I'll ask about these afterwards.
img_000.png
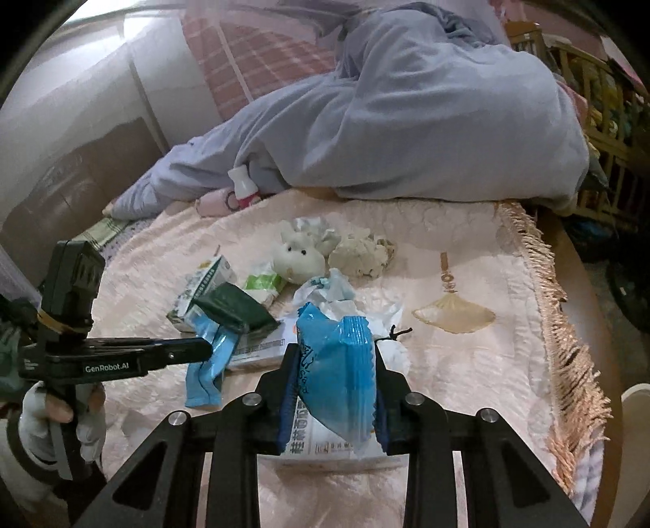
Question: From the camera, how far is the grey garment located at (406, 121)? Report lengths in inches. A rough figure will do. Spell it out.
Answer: Eight inches.

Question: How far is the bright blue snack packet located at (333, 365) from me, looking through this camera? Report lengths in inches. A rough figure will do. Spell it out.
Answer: Four inches.

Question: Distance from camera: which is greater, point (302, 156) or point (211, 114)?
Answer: Point (211, 114).

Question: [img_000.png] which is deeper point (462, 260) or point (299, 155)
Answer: Point (299, 155).

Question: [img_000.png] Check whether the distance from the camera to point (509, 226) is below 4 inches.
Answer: No.

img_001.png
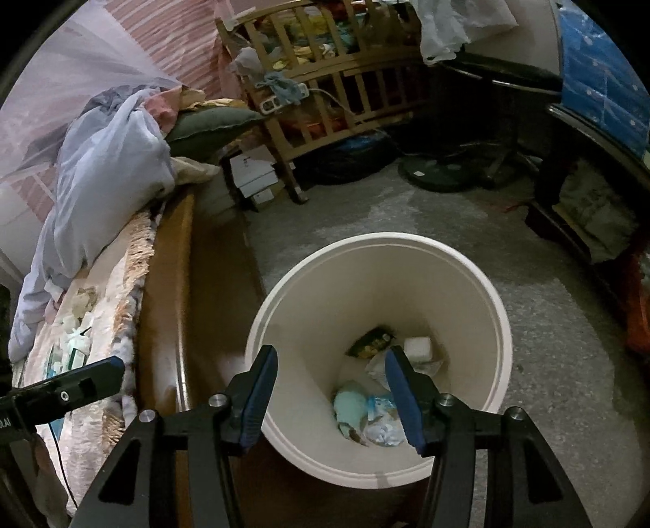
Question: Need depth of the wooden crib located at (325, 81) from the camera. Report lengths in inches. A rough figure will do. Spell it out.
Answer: Twenty-six inches.

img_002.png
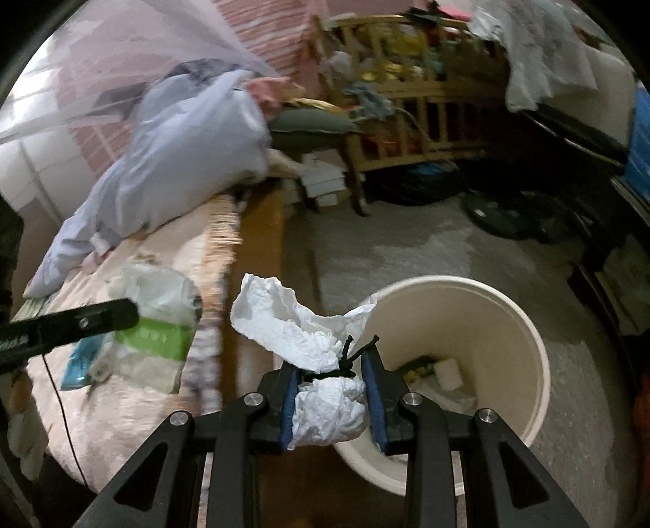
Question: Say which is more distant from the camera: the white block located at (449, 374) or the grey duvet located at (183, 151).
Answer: The white block.

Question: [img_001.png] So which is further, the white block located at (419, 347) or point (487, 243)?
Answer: Point (487, 243).

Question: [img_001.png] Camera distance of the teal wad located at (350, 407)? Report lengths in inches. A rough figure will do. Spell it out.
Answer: Fifteen inches.

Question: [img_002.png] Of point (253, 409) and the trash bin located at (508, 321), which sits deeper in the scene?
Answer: The trash bin located at (508, 321).

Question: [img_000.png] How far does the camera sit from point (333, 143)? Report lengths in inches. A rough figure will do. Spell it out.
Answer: Ten inches.

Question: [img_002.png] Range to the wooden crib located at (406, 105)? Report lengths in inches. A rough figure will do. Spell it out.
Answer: Twenty-seven inches.

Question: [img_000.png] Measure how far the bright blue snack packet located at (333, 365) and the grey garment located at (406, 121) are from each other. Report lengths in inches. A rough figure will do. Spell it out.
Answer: Nine inches.

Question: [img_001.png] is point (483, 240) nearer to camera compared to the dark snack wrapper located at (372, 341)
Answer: No.

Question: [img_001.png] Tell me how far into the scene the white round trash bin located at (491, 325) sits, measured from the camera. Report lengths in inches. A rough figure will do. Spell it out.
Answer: Eight inches.

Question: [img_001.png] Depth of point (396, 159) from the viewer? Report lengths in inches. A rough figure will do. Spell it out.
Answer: Thirty-nine inches.

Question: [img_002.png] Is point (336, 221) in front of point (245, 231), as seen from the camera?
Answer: No.

